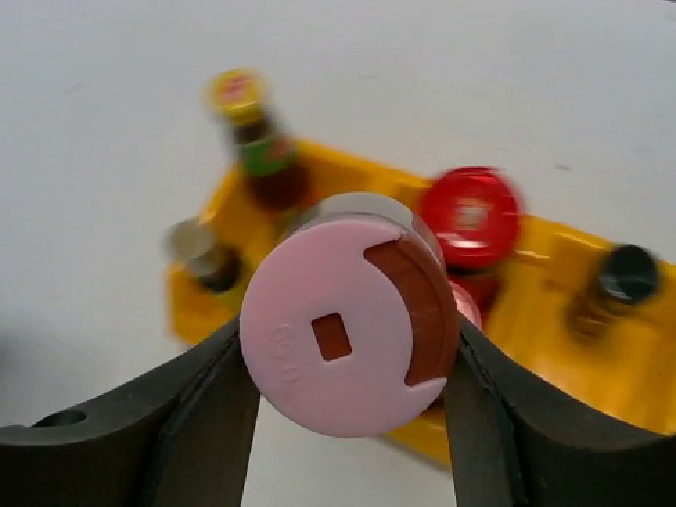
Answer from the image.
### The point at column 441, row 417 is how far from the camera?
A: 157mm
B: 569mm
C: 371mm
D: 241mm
C

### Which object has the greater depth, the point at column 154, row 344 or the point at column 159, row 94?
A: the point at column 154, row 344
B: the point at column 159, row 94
B

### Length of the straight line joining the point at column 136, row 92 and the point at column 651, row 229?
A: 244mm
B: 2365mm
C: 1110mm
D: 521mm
D

